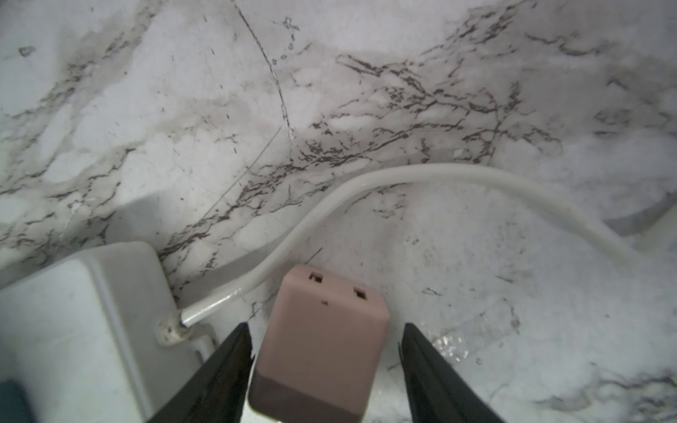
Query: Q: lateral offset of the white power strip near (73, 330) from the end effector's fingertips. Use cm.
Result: left: 9.0 centimetres
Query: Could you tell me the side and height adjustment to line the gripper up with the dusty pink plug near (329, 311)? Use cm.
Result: left: 0.1 centimetres and up: 2.1 centimetres
